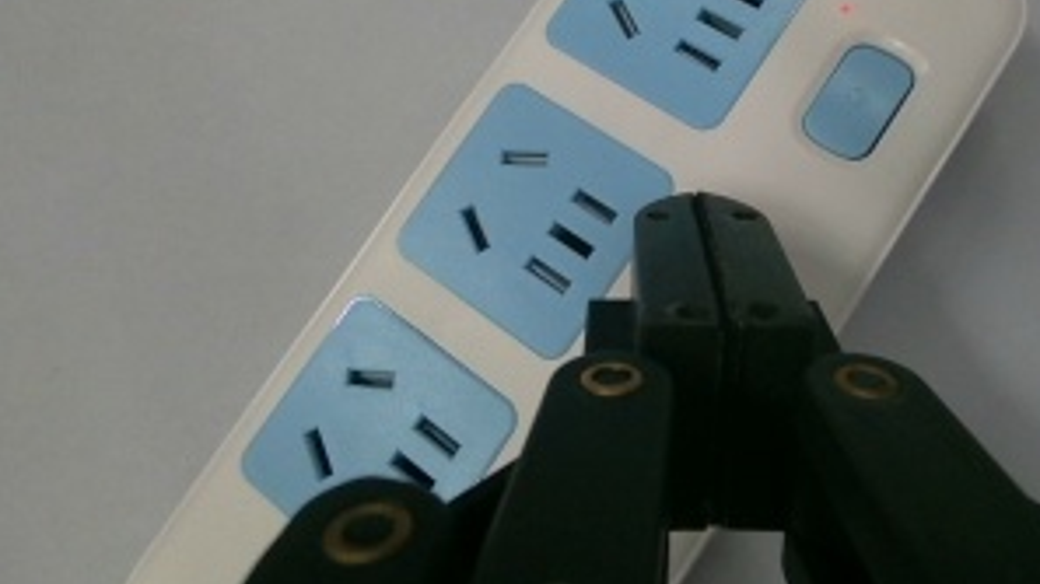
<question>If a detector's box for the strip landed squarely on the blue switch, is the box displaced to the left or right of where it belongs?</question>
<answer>right</answer>
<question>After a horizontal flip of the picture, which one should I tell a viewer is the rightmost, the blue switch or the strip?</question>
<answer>the strip</answer>
